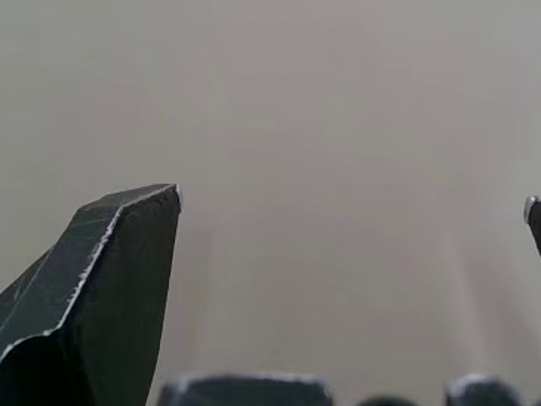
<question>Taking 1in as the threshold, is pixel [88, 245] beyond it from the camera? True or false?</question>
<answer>True.</answer>
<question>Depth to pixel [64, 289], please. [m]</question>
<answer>It's about 0.065m away.</answer>
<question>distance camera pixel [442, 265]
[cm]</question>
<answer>The camera is 13.5cm from pixel [442, 265].</answer>
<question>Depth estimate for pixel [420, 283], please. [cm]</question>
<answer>Pixel [420, 283] sits about 13.0cm away.</answer>
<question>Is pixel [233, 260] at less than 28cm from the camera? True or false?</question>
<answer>True.</answer>
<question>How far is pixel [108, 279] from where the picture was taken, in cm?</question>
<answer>Roughly 7.0cm.</answer>
